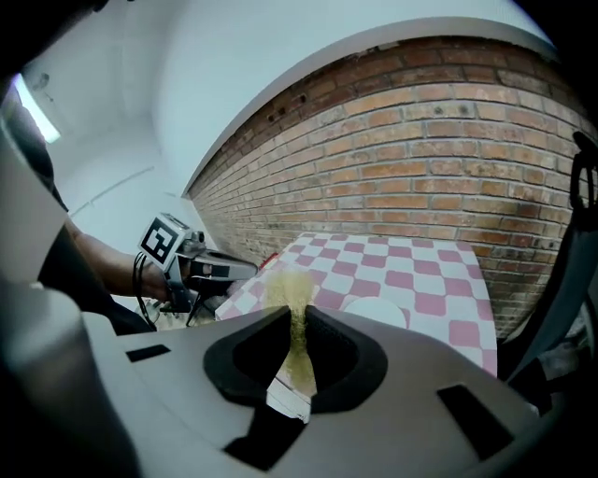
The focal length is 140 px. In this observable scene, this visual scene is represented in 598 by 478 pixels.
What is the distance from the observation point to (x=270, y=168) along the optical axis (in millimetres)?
737

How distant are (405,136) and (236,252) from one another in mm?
2034

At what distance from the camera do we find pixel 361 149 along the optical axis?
43.4 cm

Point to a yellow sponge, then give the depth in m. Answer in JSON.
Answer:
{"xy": [298, 321], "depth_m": 0.098}

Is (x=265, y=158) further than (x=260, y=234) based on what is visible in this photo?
No

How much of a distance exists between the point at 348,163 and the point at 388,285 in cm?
45.4

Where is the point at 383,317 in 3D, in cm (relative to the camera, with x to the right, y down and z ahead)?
(20.7, 19.0, 27.9)

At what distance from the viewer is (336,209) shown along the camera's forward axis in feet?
2.08

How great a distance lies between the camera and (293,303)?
102 millimetres

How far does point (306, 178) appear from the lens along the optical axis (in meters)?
0.64

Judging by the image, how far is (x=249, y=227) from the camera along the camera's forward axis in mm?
1240

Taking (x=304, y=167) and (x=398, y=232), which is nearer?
(x=398, y=232)

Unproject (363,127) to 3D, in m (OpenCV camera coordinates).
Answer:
(0.228, -0.386, 0.386)

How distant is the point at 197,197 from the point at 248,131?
1.68 meters

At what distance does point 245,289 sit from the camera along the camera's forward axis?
1.760 ft

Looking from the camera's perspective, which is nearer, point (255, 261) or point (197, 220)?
point (255, 261)

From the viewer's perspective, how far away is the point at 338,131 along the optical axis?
1.443 ft

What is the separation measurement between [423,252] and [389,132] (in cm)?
42.9
